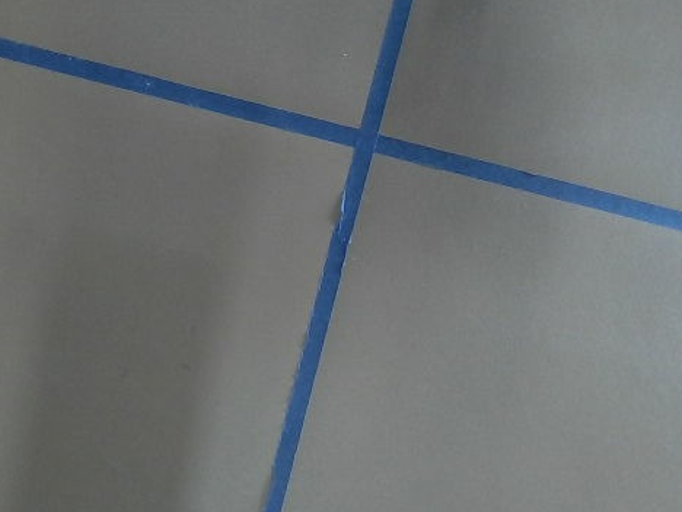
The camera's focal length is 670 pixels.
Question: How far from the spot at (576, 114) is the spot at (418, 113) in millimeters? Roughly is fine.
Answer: 84 millimetres

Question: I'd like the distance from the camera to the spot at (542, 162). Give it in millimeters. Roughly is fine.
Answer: 363 millimetres

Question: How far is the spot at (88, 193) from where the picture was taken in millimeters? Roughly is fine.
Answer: 346 millimetres

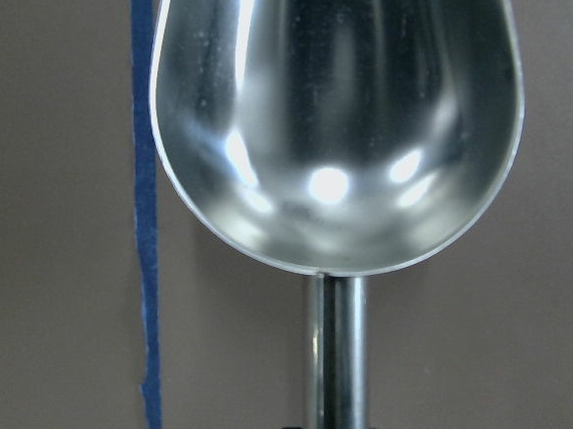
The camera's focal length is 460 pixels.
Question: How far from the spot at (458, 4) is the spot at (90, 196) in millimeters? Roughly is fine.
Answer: 165 millimetres

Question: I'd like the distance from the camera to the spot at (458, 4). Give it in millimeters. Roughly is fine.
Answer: 140 millimetres

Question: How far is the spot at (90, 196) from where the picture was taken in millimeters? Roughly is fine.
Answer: 205 millimetres

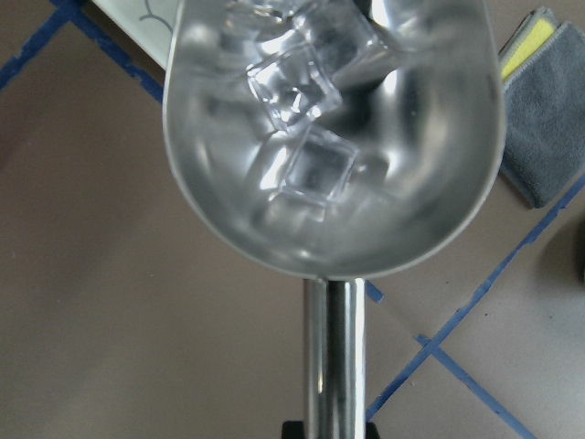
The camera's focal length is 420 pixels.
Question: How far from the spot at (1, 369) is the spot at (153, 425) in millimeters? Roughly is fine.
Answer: 121 millimetres

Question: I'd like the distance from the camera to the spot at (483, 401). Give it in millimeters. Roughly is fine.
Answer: 411 millimetres

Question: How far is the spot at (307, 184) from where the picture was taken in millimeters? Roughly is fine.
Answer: 137 millimetres

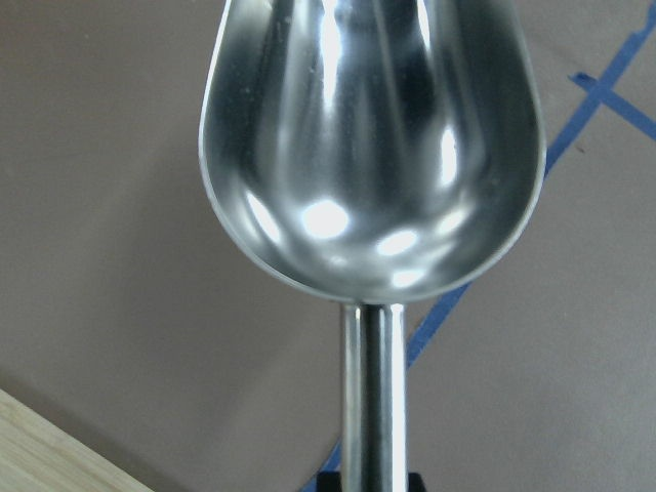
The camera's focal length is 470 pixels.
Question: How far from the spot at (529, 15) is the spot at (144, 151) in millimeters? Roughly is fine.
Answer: 260 millimetres

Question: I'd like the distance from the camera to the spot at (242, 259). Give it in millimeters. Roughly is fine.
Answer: 289 millimetres

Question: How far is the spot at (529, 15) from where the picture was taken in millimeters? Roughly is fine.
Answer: 305 millimetres

